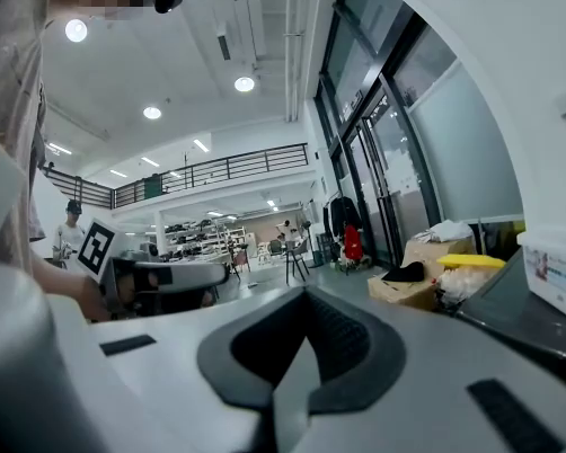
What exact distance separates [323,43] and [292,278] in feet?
15.90

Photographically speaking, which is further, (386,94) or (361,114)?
(361,114)

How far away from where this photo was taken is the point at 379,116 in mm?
1679

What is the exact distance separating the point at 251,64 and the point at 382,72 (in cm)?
355.9

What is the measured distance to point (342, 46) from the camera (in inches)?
72.97

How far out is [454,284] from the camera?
1.919ft

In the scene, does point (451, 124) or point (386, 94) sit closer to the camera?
point (451, 124)

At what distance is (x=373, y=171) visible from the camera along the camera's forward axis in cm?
212.6

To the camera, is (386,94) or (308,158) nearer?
(386,94)

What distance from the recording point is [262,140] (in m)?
4.94

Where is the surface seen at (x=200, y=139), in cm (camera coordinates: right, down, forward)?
(-286.8, -282.8, 503.8)

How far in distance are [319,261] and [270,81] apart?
16.520 ft

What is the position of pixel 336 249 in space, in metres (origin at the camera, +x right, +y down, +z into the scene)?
(1.084, 0.492, 3.382)

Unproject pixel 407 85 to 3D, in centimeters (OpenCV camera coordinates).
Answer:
(123.1, -139.9, 106.6)

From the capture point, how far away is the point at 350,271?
3.01 meters

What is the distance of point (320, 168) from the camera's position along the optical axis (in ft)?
13.41

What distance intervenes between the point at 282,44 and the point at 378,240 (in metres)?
4.61

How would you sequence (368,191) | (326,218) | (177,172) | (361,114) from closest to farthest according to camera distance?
(361,114), (368,191), (326,218), (177,172)

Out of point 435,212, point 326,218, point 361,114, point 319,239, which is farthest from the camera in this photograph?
point 319,239

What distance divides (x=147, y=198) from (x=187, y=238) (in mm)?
2074

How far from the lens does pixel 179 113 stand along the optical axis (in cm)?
432.7

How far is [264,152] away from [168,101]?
3470 millimetres

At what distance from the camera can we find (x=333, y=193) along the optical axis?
3850 millimetres
